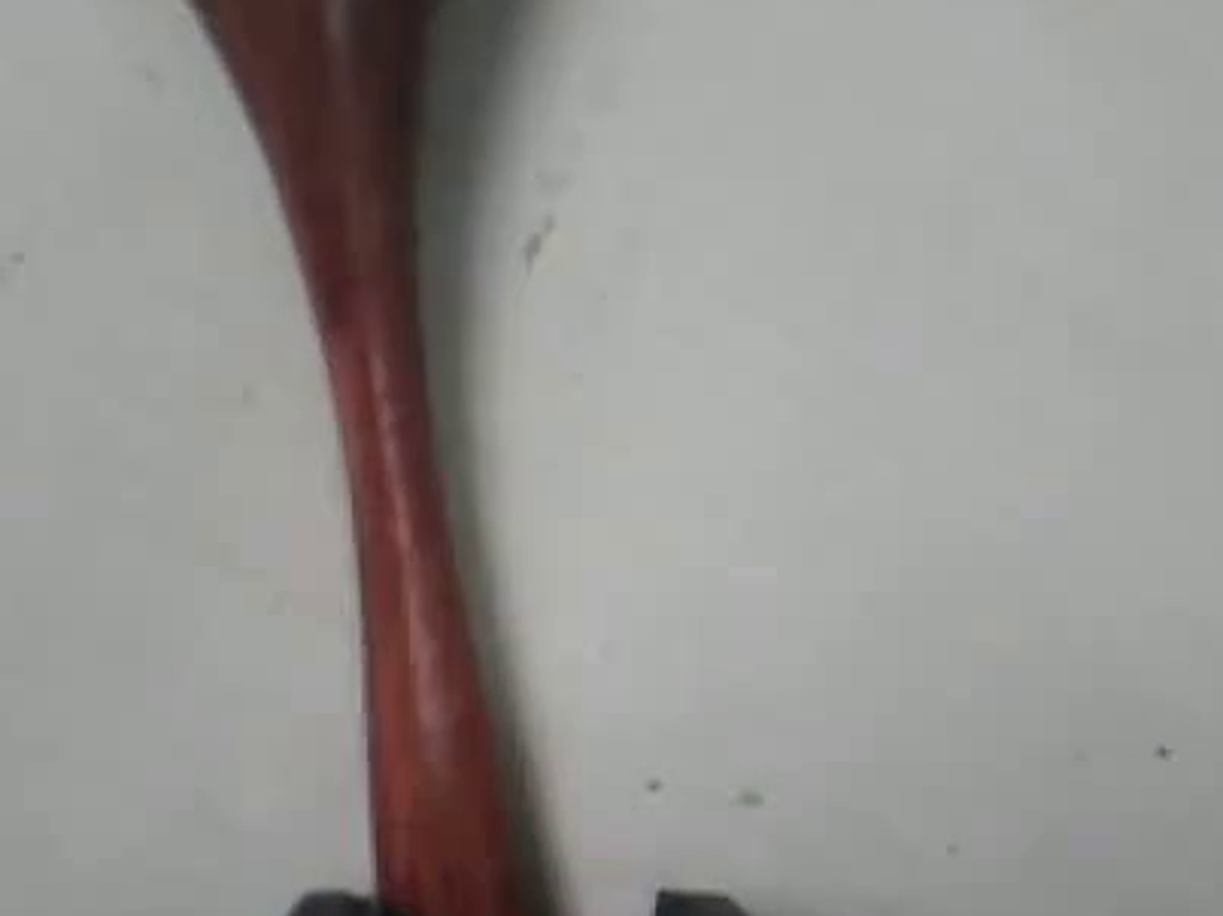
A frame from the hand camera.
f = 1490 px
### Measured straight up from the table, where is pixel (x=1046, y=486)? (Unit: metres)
0.000

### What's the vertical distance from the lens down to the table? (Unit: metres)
0.126

